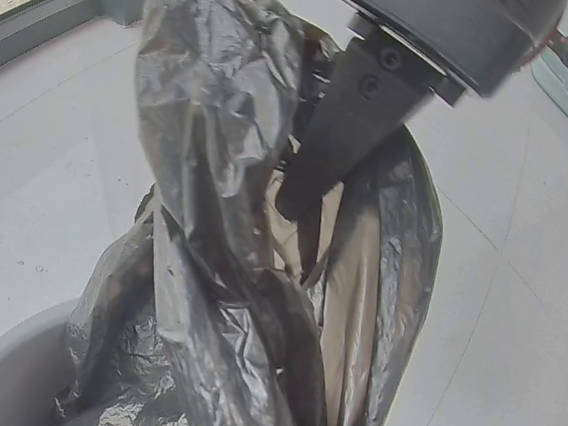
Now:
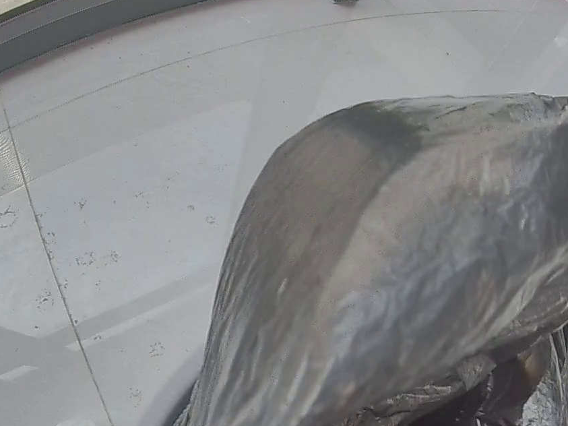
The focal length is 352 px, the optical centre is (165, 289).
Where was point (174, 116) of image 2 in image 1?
out of view
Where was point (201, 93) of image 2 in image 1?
[12, 153]
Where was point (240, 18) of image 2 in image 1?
[39, 70]
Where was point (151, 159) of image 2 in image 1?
out of view
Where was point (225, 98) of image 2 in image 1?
[34, 152]
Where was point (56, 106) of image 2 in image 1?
out of view
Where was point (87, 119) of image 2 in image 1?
out of view
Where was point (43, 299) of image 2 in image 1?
out of view
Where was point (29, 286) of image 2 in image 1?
out of view
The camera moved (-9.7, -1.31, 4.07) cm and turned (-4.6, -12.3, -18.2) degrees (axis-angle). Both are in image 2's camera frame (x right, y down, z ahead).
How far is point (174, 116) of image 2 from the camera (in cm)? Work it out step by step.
Same point in image 1: out of view, so can't triangulate
Estimated depth ≈ 45.5 cm
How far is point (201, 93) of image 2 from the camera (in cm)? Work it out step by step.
Same point in image 1: (12, 153)
Lens distortion: too large to triangulate
Estimated depth ≈ 46.5 cm
